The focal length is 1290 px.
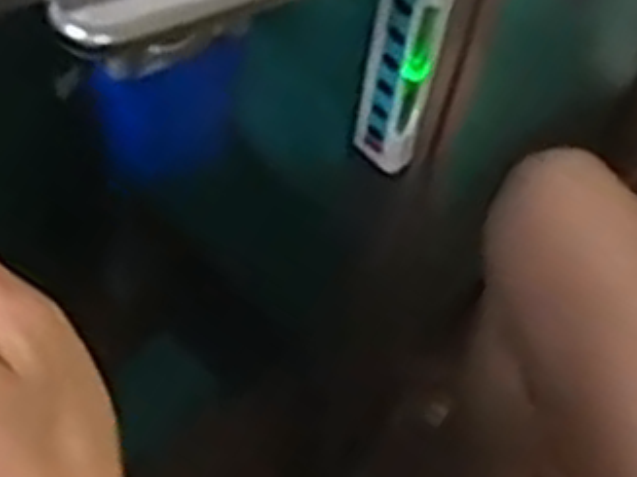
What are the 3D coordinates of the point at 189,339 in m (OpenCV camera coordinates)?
(-0.108, 0.085, 1.084)

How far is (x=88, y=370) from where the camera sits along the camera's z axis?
36.7 centimetres

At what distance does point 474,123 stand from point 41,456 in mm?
616

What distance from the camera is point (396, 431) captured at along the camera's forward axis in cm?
117.1

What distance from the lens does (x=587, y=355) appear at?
2.441 ft

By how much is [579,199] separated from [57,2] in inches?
14.98

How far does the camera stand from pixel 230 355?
3.644 ft

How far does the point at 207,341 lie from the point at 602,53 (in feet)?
1.268

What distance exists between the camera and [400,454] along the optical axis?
3.875 ft

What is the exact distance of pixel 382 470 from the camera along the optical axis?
118.7 centimetres

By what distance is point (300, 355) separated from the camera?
1.115 meters

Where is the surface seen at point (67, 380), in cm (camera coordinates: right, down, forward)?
(-7.1, 4.0, 35.9)

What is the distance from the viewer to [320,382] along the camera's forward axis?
3.710 feet

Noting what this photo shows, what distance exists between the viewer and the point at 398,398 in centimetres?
115.7

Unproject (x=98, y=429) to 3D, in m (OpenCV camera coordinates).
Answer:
(-0.063, 0.055, 0.364)
